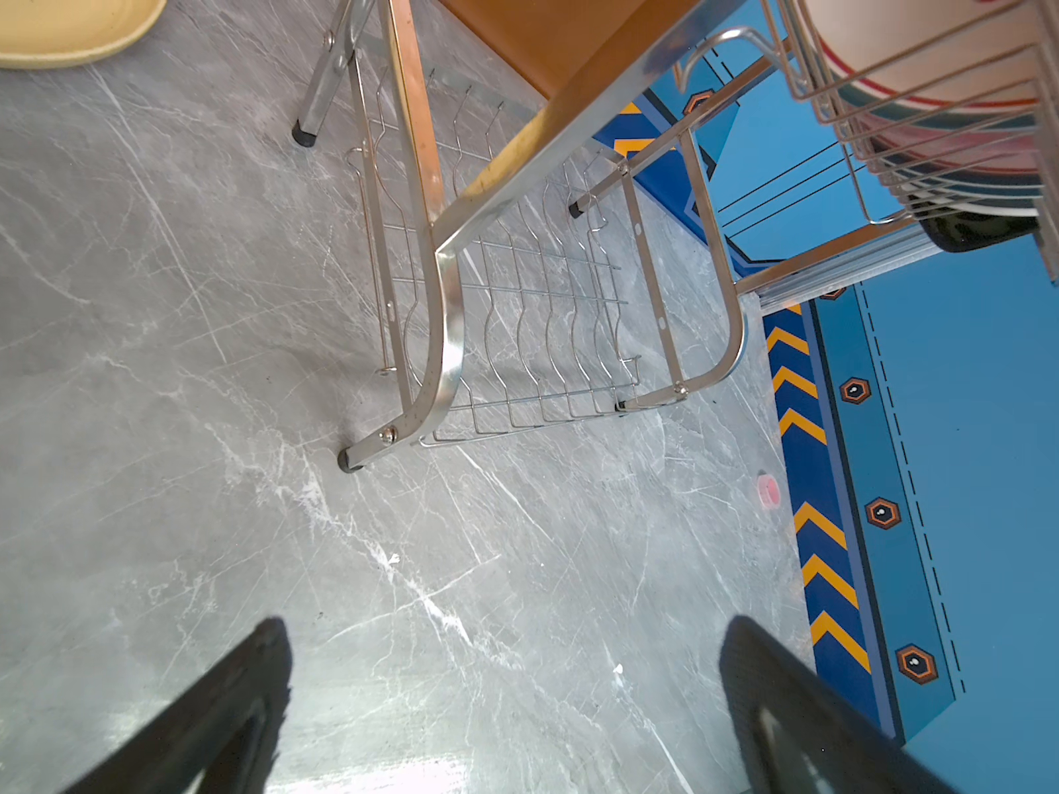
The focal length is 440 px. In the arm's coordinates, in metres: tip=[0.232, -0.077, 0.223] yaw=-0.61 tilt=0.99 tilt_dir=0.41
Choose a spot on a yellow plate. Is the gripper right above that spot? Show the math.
Yellow plate: at (11, 34)
Spot straight below the gripper: (265, 589)
Offset right in the picture: about -0.163 m
Offset up in the picture: about 0.259 m
Picture right, in the arm's axes = (cos(yaw), sin(yaw)) = (cos(-0.61), sin(-0.61)) = (0.820, -0.573)
Picture up, in the arm's axes = (-sin(yaw), cos(yaw)) = (0.573, 0.820)
Move = offset right * picture right + offset up * picture up = -0.163 * (0.820, -0.573) + 0.259 * (0.573, 0.820) = (0.015, 0.306) m
Target = tip + move = (0.232, -0.077) + (0.015, 0.306) = (0.247, 0.229) m
Distance to move = sqrt(0.015^2 + 0.306^2) = 0.306 m
Lined up (within 0.02 m)? 0.306 >= 0.02, so no
